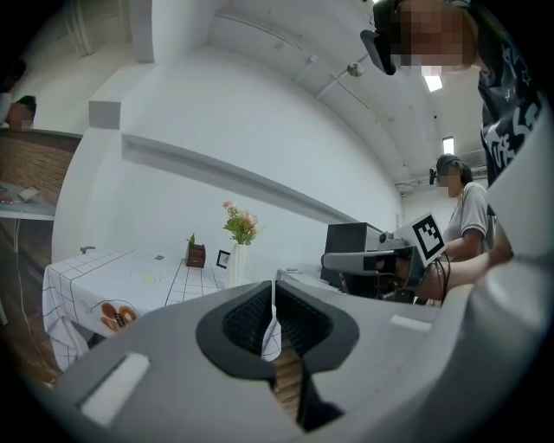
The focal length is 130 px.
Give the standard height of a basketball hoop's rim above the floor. 10 feet (about 3.05 metres)
Depth reading at the small brown plant pot @ x=195, y=254? I'd estimate 68.6 centimetres.
What distance is the white vase @ x=235, y=265 from the camera at? I'd estimate 49.8 centimetres.
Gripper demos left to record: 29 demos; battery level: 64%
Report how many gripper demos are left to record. There are 29 demos left to record.
How much more distant from the viewpoint is point x=305, y=108 than point x=199, y=236? 37.1 centimetres more distance.
Depth estimate for point x=358, y=239, please. The camera is 78.0 centimetres from point x=358, y=239.
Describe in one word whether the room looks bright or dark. Bright
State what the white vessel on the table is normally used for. Holding flowers
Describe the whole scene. A wide-angle view shows a white-walled room with a table covered by a white cloth with dark grid lines, holding a vase of flowers and a small plant in a brown pot. A gripper fills the foreground, and people wearing caps are on the right beside a device with a black and white marker.
